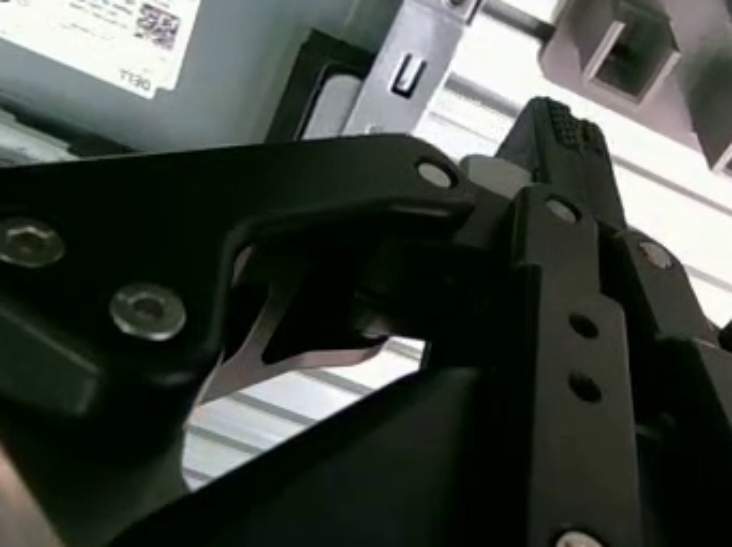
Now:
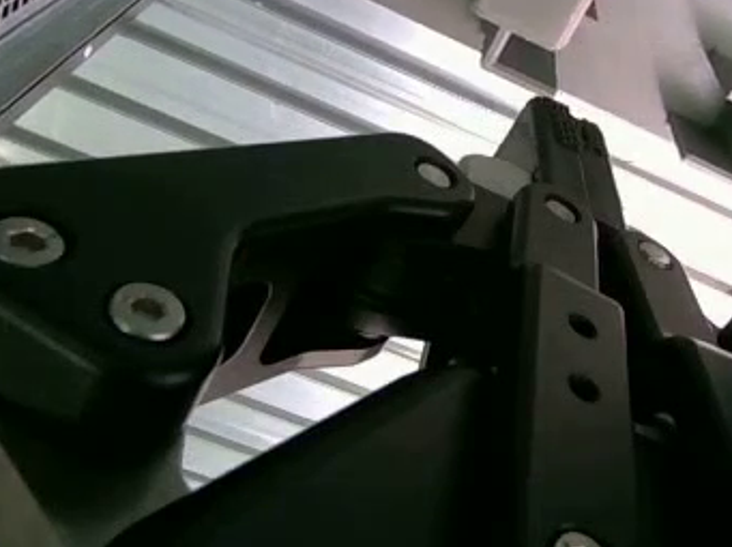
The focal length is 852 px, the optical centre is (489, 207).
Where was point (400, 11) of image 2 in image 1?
[616, 111]
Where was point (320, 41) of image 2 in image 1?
hidden
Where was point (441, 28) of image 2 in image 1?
[652, 126]
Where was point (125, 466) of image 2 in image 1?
on the gripper
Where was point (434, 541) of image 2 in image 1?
on the gripper
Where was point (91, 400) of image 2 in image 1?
on the gripper
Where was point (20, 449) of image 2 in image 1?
on the gripper
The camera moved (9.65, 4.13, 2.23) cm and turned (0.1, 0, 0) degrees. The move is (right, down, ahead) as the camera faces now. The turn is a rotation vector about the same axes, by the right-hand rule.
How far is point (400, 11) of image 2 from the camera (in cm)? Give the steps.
In image 1: (616, 111)
Lens distortion: small
Without the rotation = (616, 111) rotated by (-0.1, 0, 0) degrees = (616, 113)
Disparity in x = 616 - 400 = 216 px
Pixels from centre = 616 - 489 = 127 px
Depth = (focal length * move right - pixels from centre * move ahead) / disparity = (852 * 9.65 - 127 * 2.23) / 216 = (8221.8 - 283.21) / 216 = 7938.59 / 216 = 36.8 cm
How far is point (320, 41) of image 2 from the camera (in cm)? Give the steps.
In image 1: hidden, so can't triangulate
Depth ≈ 38.2 cm
